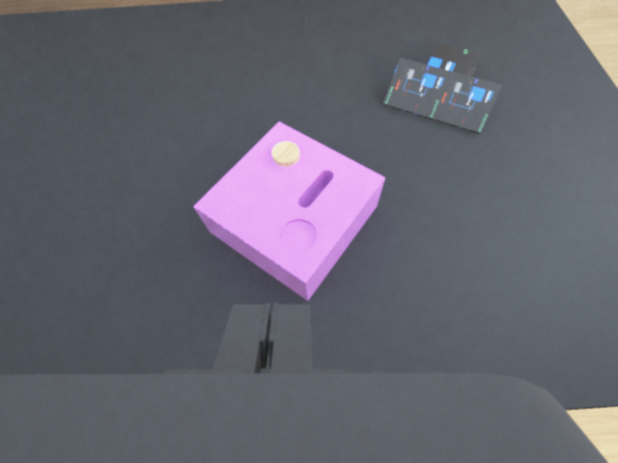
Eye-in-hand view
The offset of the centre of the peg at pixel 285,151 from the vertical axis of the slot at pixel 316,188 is 0.064 meters.
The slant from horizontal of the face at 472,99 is 37°.
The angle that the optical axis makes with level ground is 63°.
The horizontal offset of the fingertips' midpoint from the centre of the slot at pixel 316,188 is 0.205 meters.
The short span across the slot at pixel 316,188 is 0.017 meters.
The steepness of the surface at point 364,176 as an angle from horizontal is 0°.
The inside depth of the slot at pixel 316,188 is 0.032 meters.
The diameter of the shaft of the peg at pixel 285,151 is 0.035 meters.
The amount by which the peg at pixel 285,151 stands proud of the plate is 0.008 meters.
